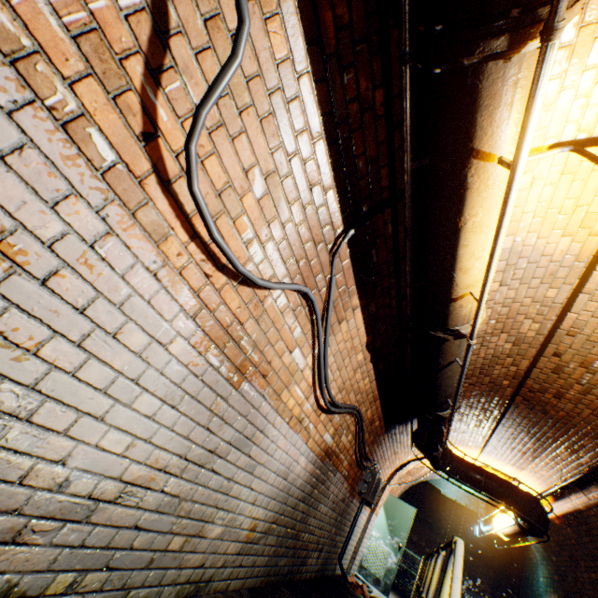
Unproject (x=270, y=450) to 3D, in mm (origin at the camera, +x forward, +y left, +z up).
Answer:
(2477, 236, -1258)

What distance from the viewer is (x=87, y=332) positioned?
1.11 m

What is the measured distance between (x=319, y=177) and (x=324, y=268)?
26.1 inches

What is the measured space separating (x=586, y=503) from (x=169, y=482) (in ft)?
26.0

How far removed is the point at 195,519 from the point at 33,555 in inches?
37.0

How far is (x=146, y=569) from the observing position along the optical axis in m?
1.67

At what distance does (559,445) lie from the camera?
534 centimetres

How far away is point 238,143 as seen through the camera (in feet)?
4.51

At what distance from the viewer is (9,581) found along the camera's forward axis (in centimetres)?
111

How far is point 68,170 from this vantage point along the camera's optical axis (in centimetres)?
94

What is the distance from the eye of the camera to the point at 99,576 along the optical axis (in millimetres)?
1428

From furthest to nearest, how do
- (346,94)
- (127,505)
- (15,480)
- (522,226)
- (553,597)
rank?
(553,597)
(522,226)
(346,94)
(127,505)
(15,480)

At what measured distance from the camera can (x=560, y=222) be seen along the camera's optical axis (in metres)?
2.58

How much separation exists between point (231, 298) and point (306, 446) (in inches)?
83.2

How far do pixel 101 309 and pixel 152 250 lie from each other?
295 millimetres

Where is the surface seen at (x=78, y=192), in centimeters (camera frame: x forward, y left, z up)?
(97, 72, 35)

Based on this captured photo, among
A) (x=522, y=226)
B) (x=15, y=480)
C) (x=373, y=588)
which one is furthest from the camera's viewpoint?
(x=373, y=588)

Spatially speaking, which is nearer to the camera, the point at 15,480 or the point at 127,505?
the point at 15,480

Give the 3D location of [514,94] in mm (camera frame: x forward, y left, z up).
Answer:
(1273, -917, 870)

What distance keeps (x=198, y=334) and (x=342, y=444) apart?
3235 mm

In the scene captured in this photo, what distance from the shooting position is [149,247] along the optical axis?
1.21 metres

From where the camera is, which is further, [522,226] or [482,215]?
[522,226]

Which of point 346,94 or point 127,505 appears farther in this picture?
point 346,94
